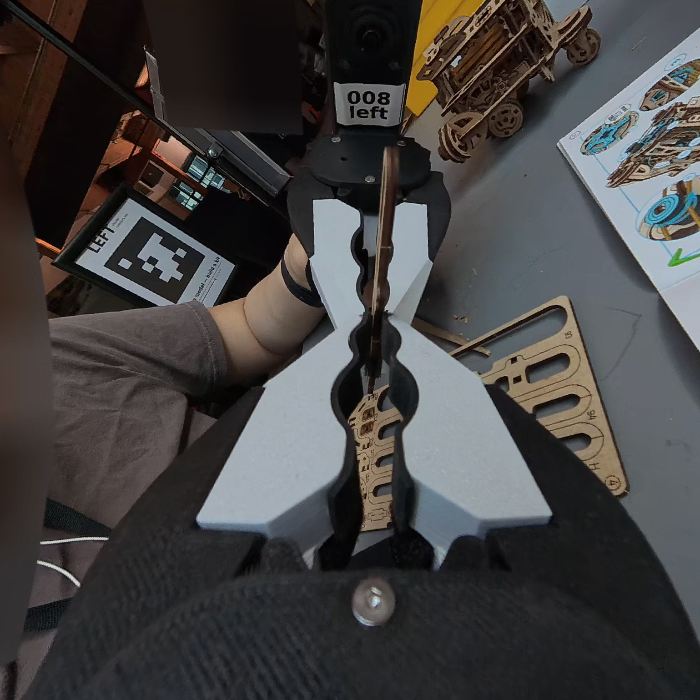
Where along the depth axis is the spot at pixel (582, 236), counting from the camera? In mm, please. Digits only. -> 179
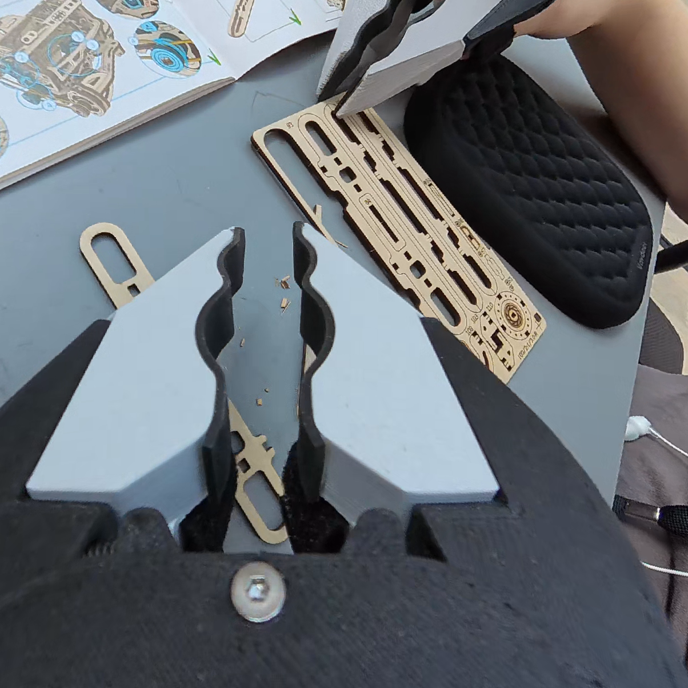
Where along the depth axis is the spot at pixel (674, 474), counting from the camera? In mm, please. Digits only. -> 313
